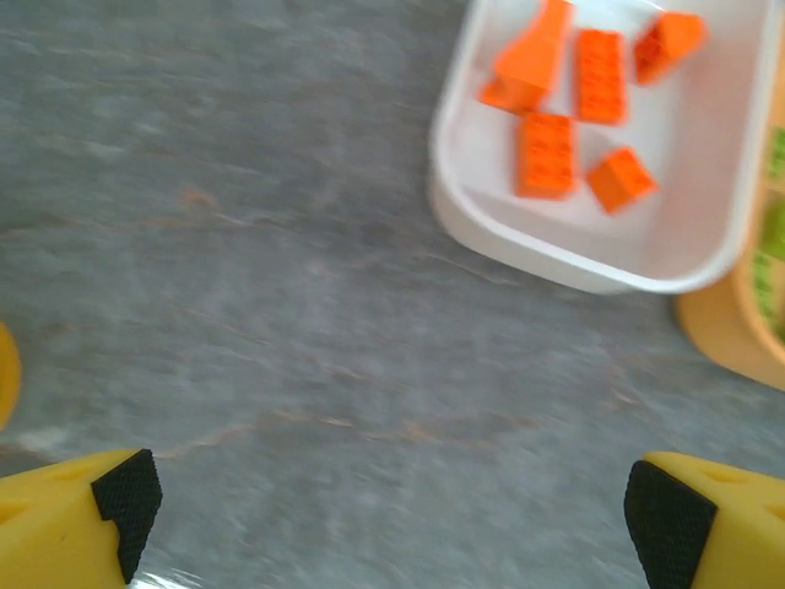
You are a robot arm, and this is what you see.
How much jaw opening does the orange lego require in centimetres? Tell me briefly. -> Maybe 3 centimeters.
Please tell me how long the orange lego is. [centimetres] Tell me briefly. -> 5 centimeters, roughly.
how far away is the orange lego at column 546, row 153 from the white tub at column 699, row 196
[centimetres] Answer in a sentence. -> They're about 9 centimeters apart.
